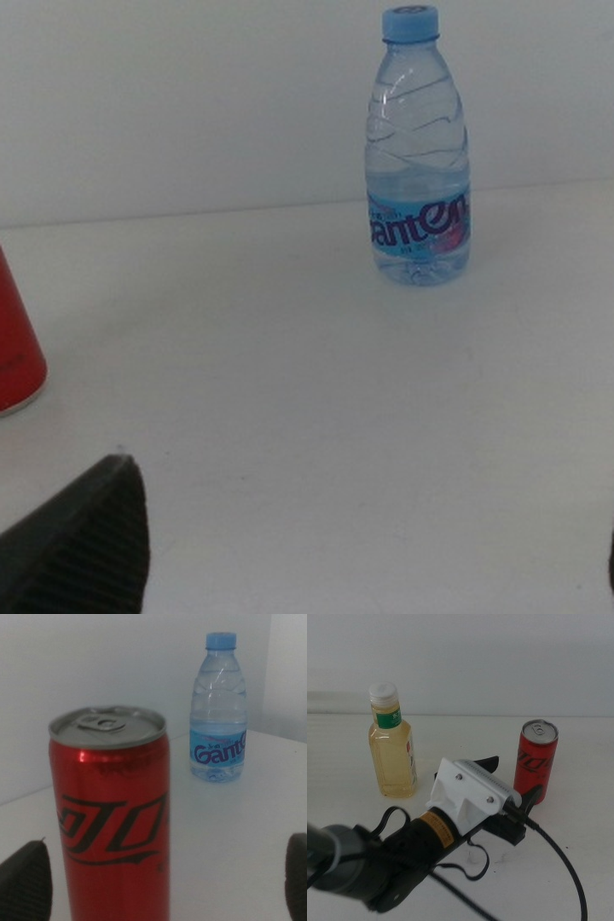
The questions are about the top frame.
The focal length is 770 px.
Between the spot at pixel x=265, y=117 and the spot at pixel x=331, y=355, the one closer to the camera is the spot at pixel x=331, y=355.
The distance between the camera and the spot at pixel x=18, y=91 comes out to 60 centimeters.
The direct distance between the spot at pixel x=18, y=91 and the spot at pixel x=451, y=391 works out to 41 centimeters.
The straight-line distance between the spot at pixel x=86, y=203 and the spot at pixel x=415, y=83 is 33 centimeters.
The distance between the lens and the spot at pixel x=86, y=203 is 65 centimeters.
